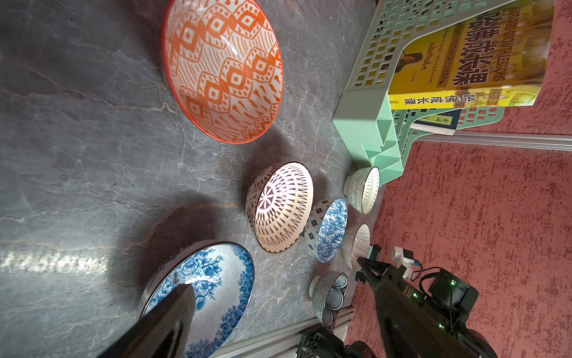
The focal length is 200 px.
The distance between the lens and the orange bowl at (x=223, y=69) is 21.2 cm.
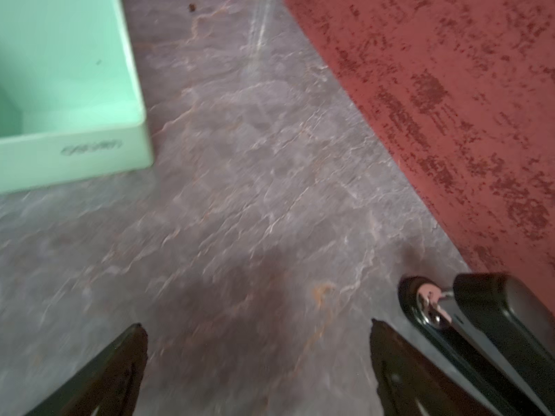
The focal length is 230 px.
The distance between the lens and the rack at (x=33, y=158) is 12.0 cm.
